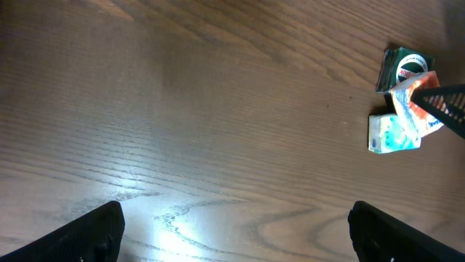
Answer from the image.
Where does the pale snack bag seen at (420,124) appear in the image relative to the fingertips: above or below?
above

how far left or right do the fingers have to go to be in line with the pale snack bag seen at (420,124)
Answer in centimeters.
right: 25.6

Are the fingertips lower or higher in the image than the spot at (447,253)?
higher

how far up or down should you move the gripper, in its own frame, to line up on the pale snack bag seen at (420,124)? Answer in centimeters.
down: 5.9

